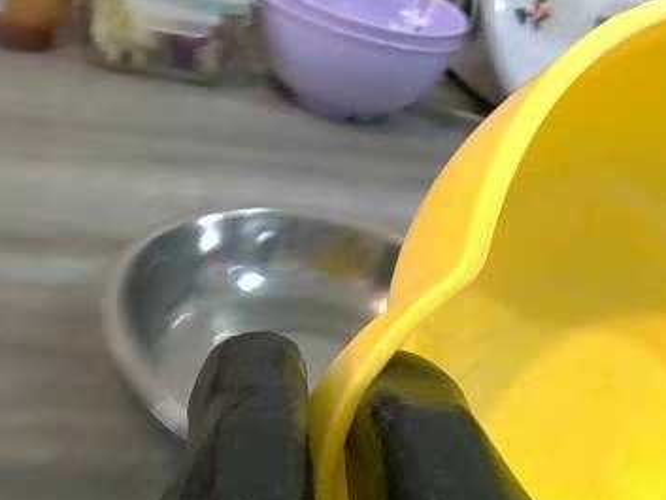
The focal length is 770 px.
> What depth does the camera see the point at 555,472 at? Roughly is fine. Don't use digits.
Six inches
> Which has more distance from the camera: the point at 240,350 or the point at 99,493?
The point at 99,493
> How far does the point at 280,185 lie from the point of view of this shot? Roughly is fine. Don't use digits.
Seventeen inches
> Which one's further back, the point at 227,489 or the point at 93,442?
The point at 93,442
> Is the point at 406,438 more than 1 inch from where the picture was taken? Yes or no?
Yes
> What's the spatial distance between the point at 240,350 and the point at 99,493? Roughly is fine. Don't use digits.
Six inches
